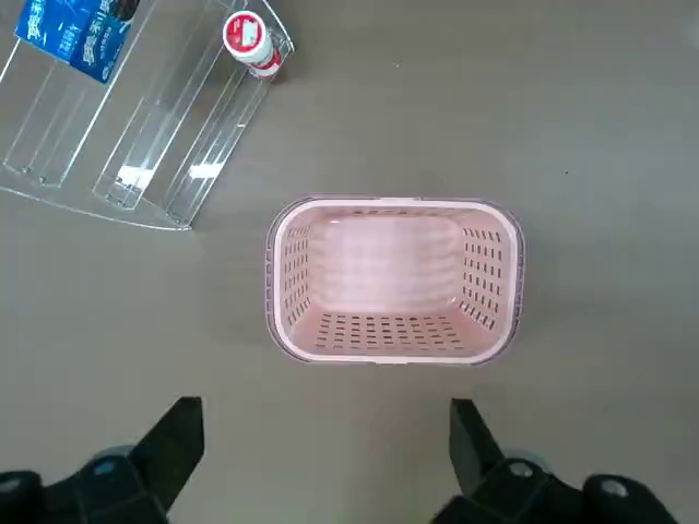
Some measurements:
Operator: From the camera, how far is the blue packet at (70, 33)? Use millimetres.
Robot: 378
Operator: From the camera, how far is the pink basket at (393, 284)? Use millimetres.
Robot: 667
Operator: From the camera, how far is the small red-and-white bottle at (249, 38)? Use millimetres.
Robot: 511
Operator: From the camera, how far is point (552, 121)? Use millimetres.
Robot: 635
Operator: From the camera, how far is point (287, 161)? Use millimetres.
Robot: 647
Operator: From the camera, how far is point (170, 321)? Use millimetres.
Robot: 685
